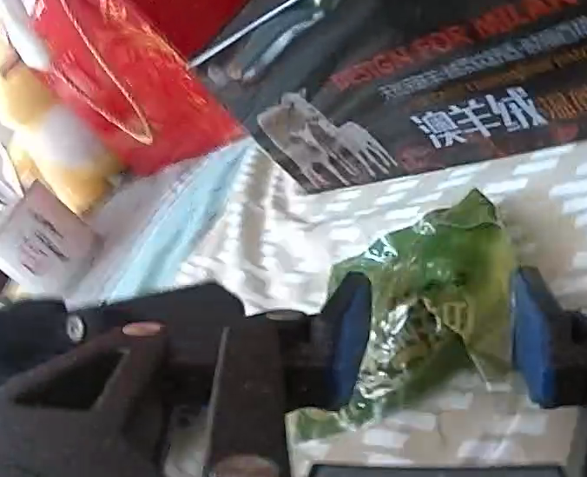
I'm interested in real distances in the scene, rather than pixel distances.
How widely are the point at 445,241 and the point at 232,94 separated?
0.484 ft

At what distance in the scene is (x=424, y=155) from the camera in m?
0.228

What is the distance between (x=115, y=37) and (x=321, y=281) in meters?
0.283

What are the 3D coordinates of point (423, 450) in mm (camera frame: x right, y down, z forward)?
(30, 53, 151)

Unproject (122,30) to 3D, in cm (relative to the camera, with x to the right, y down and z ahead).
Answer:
(-12.2, -13.7, 42.2)

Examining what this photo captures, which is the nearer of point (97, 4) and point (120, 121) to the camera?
point (97, 4)

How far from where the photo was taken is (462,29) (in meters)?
0.170

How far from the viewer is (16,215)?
20.05 inches

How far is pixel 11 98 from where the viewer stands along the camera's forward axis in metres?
0.569

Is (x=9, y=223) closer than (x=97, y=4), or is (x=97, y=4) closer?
(x=97, y=4)

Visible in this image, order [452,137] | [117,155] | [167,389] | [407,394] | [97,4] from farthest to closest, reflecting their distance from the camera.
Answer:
[117,155], [97,4], [452,137], [407,394], [167,389]

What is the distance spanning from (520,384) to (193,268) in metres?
0.229

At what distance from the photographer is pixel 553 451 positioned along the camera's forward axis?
0.122m

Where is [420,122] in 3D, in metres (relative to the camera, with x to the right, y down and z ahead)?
(0.043, -0.039, 0.214)

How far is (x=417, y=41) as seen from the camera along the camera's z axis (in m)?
0.183

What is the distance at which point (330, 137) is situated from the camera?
0.252 m

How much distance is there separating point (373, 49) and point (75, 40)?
0.344 m

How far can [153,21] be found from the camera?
0.400 meters

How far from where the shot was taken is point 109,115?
0.522 meters

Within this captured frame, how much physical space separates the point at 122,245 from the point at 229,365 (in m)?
0.417

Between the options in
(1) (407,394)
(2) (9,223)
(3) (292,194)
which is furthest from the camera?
(2) (9,223)

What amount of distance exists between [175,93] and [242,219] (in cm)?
16.7
